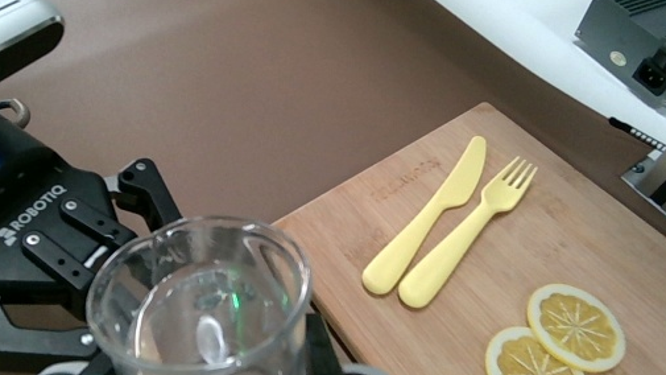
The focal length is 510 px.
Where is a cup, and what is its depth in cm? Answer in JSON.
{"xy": [197, 306], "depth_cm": 14.4}
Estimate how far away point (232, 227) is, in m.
0.152
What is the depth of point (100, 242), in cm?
24.5
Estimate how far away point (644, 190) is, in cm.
40.2
